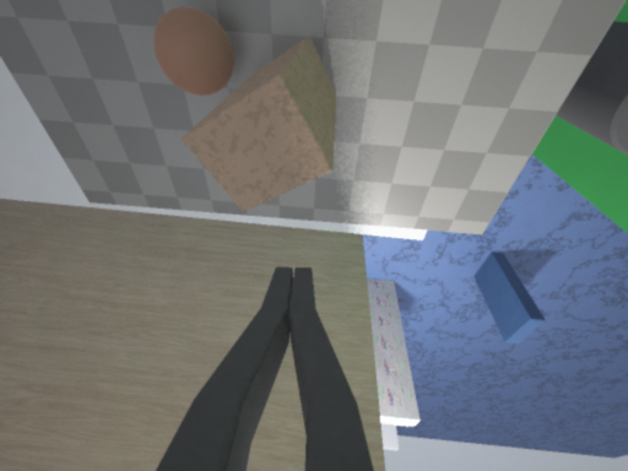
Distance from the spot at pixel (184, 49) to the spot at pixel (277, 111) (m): 0.120 m
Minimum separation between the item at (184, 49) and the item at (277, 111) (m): 0.011 m
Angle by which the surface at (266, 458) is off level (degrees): 90 degrees
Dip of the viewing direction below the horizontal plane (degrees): 48 degrees
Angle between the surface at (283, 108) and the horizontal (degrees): 0 degrees
